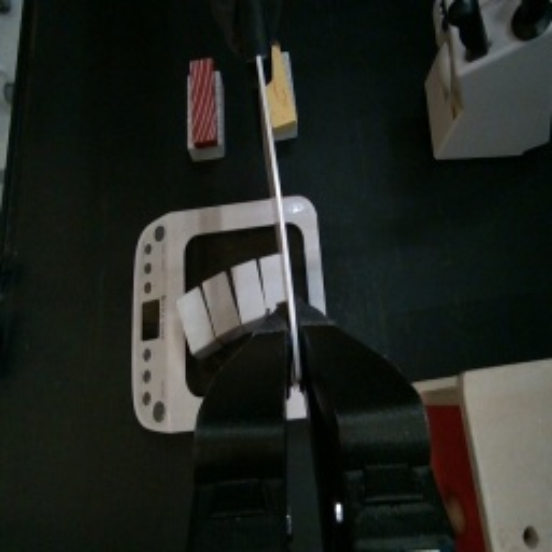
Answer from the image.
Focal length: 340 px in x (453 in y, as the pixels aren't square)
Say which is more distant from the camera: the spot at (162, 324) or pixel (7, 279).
pixel (7, 279)

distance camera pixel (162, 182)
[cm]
38.7

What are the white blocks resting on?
The white blocks are on the white scale with buttons.

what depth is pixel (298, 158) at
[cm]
38.3

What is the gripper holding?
A knife

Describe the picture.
A black gripper holds a knife above white blocks on a kitchen scale, with two small block-like items and a white knife block on a dark surface.

